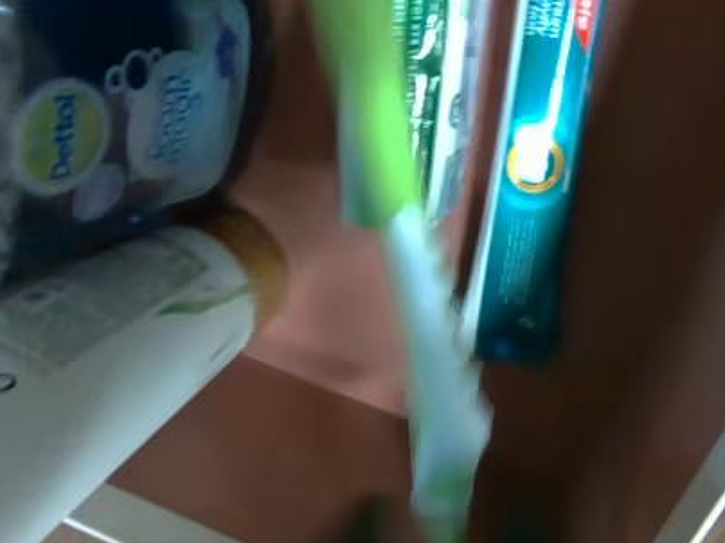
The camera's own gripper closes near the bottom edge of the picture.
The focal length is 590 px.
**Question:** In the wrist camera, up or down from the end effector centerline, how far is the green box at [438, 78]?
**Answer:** 61mm up

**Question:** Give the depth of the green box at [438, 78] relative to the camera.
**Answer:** roughly 138mm

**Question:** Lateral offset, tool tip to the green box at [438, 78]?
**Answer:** 4mm right

